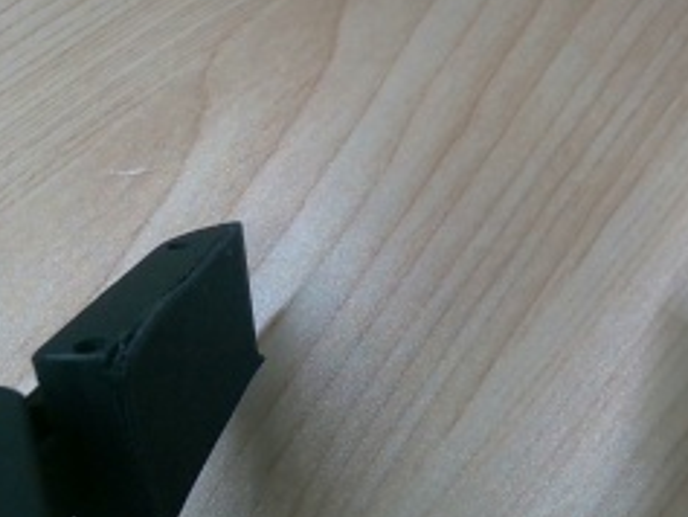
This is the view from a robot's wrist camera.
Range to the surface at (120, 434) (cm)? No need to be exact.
That's 7 cm.
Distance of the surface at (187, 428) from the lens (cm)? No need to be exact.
Its depth is about 8 cm.
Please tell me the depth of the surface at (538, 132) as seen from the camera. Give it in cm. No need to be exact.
The surface at (538, 132) sits about 12 cm away.
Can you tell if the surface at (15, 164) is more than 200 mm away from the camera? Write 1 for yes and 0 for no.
0
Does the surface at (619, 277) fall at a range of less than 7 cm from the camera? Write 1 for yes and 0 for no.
0
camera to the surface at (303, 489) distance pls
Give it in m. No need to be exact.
0.10 m, roughly.
